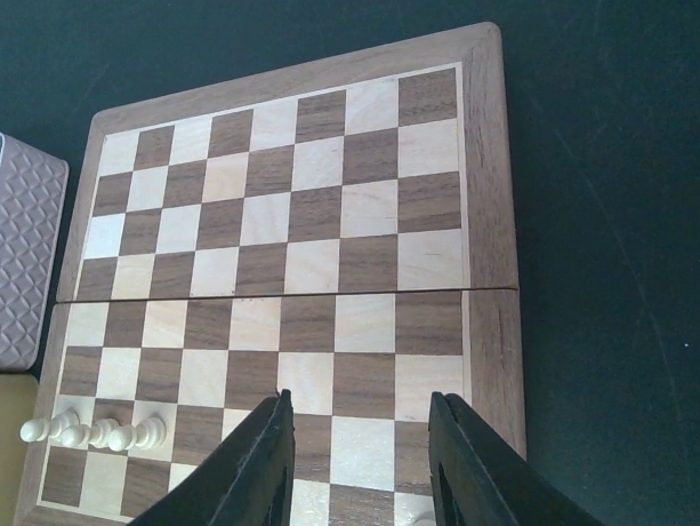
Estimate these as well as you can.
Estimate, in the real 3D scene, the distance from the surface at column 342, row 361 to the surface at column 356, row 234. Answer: 6.3 centimeters
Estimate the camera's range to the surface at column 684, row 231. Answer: 20.0 centimeters
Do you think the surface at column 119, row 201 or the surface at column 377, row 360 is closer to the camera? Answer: the surface at column 377, row 360
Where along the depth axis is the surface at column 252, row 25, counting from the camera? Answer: 32.7 centimeters
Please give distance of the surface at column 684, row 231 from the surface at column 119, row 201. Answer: 32.0 centimeters
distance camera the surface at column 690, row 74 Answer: 21.5 centimeters
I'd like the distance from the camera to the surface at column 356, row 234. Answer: 22.8 centimeters
